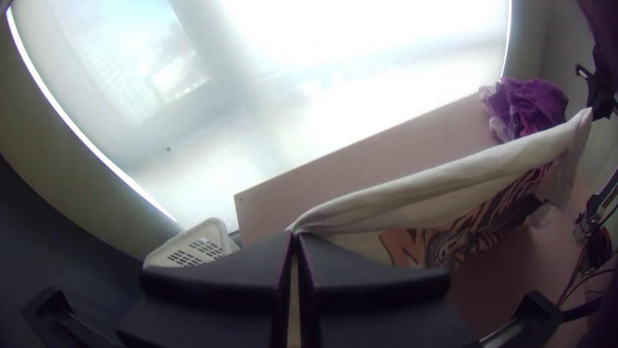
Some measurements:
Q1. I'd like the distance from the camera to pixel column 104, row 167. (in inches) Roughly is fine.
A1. 23 in

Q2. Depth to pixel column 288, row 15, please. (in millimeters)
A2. 474 mm

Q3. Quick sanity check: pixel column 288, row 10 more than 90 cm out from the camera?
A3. No

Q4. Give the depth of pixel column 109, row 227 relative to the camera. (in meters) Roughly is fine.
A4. 0.78 m

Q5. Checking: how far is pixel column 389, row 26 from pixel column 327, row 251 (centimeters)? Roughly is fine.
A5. 76 cm

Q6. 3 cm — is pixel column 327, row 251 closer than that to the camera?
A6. No

